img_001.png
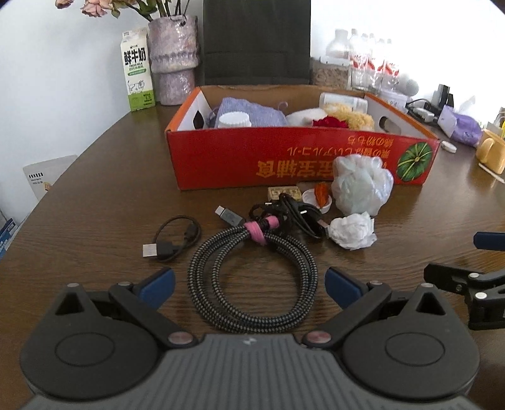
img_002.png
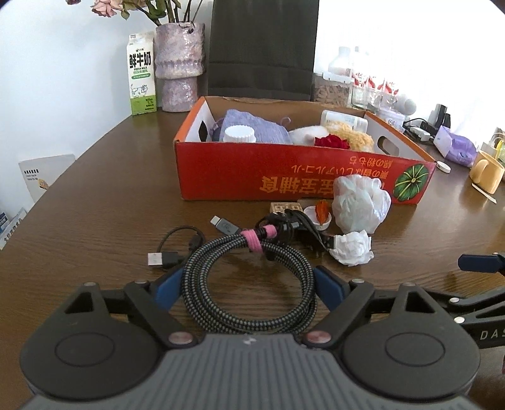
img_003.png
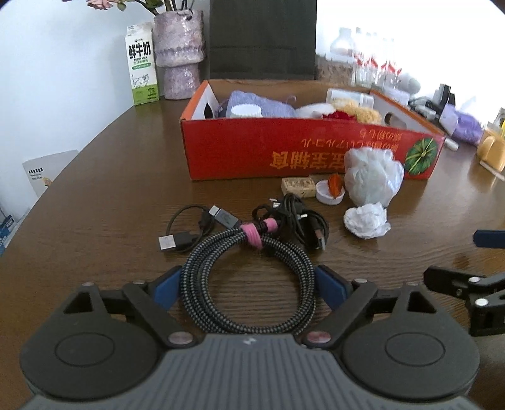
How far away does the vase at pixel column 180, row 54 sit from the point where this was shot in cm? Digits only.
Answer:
45.0
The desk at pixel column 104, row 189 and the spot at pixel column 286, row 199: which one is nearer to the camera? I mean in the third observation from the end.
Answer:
spot at pixel column 286, row 199
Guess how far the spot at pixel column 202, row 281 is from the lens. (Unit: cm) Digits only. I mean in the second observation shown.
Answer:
13.5
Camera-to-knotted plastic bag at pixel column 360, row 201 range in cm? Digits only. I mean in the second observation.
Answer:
20.1
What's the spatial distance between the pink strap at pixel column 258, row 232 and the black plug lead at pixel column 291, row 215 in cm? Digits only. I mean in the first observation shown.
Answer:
3.1
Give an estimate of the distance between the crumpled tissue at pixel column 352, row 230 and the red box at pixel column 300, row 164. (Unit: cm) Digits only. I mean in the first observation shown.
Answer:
9.1
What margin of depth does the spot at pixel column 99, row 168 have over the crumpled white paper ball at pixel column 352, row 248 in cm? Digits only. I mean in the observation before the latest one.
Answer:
13.1
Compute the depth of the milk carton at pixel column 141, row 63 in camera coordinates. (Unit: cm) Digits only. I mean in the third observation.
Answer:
47.4
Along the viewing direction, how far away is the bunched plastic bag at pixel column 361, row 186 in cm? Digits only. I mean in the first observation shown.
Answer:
18.9
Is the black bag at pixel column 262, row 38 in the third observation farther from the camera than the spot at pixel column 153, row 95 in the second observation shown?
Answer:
no
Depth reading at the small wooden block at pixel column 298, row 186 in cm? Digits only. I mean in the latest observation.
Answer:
22.6
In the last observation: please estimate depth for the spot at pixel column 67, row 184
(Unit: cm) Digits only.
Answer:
26.6
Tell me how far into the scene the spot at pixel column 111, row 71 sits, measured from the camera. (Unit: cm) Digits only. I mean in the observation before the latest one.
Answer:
55.0
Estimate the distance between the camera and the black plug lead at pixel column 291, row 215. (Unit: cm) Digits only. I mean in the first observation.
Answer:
18.9
